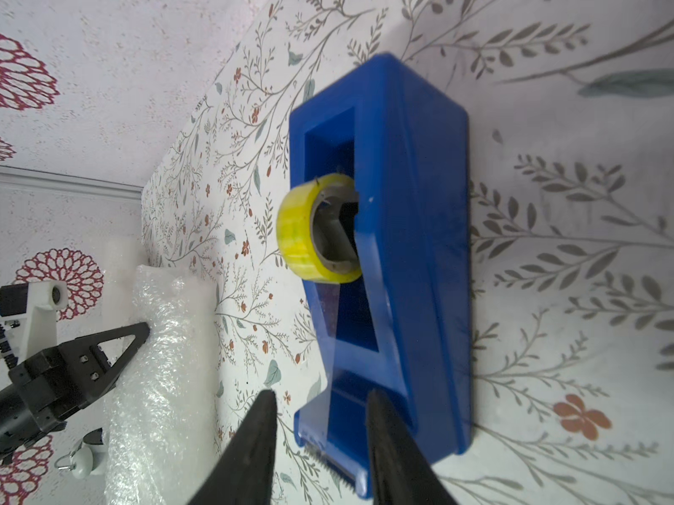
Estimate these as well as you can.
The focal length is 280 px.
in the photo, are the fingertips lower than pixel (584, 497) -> No.
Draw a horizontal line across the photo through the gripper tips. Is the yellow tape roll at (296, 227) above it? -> Yes.
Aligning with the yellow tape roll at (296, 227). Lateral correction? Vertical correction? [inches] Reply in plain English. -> 0.4 inches to the left and 1.8 inches up, then it's aligned.
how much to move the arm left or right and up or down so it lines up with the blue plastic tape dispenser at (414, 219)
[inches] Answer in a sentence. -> Go 1.3 inches to the right and 2.0 inches up.
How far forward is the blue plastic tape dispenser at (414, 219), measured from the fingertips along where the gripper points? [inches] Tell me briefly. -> Something like 1.4 inches.
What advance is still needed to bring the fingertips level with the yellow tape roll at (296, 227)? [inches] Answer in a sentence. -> The yellow tape roll at (296, 227) is 1.4 inches ahead.
